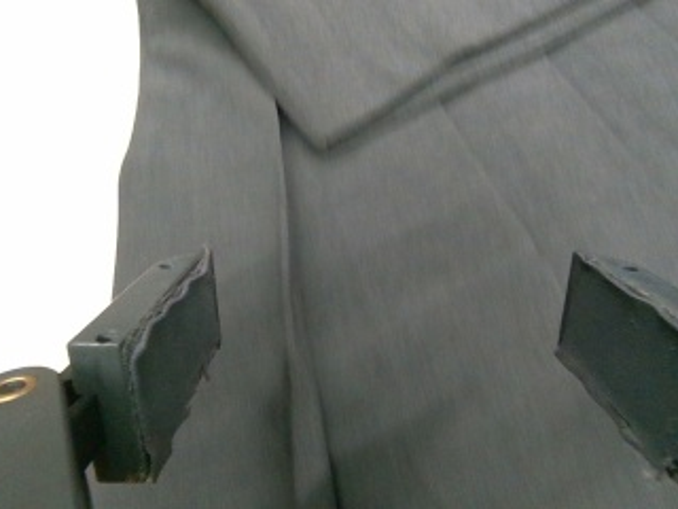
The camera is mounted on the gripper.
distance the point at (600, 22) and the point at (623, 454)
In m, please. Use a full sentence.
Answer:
Measured in 3D, the distance from the point at (600, 22) to the point at (623, 454) is 0.192 meters.
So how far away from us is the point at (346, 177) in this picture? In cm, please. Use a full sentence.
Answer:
The range from the camera to the point at (346, 177) is 18.0 centimeters.
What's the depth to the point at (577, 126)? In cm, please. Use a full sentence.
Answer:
The depth of the point at (577, 126) is 18.6 centimeters.
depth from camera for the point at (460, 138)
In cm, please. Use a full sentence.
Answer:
Looking through the camera, the point at (460, 138) is about 18.6 centimeters away.
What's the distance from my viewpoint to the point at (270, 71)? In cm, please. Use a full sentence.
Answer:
In camera coordinates, the point at (270, 71) has a depth of 19.5 centimeters.
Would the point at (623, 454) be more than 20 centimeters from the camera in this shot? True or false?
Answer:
false
